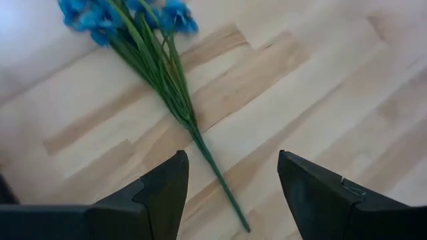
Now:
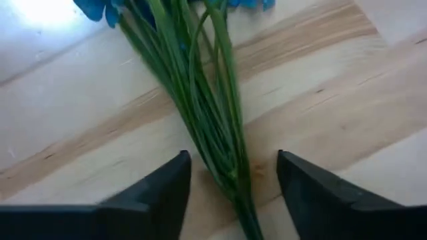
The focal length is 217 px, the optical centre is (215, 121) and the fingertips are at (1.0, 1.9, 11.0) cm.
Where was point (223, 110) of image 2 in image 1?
[178, 88]
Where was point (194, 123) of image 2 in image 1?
[164, 94]
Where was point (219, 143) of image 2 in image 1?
[178, 103]
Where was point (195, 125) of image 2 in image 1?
[165, 96]
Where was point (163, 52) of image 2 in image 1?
[144, 62]
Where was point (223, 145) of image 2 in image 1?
[180, 104]
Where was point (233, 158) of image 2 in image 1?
[186, 110]
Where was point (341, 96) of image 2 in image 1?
[235, 76]
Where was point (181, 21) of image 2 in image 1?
[150, 44]
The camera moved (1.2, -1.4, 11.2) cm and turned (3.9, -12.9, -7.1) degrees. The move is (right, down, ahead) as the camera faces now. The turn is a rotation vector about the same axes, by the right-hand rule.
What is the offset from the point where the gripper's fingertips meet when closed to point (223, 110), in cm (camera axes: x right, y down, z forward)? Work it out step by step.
Match in image 1: (178, 88)
Lens distortion: small
Without the rotation = (178, 88) rotated by (-3.9, 12.9, 7.1) degrees = (231, 102)
Shift in x = 231 - 223 = 8 px, too small to triangulate
Depth by eye ~ 10.8 cm
Right of the camera = (x - centre x) * depth / focal length = (223 - 215) * 10.8 / 217 = 0.4 cm
Down from the camera = (y - centre y) * depth / focal length = (110 - 121) * 10.8 / 217 = -0.5 cm
Offset = (right, down, depth) - fingertips = (0.4, -0.5, 10.8) - (1.0, 1.9, 11.0) = (-0.6, -2.4, -0.2) cm
Between the fingers? no
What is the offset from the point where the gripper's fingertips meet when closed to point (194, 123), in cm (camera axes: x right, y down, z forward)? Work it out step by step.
Match in image 1: (164, 94)
Lens distortion: small
Without the rotation = (164, 94) rotated by (-3.9, 12.9, 7.1) degrees = (217, 106)
Shift in x = 217 - 194 = 23 px
Pixels from centre = 217 - 215 = 2 px
Depth = (focal length * move right - pixels from centre * move ahead) / shift = (217 * 1.2 - 2 * 11.2) / 23 = (260.4 - 22.4) / 23 = 238 / 23 = 10.3 cm
Right of the camera = (x - centre x) * depth / focal length = (194 - 215) * 10.3 / 217 = -1.0 cm
Down from the camera = (y - centre y) * depth / focal length = (123 - 121) * 10.3 / 217 = 0.1 cm
Offset = (right, down, depth) - fingertips = (-1.0, 0.1, 10.3) - (1.0, 1.9, 11.0) = (-2.0, -1.8, -0.7) cm
Between the fingers? no
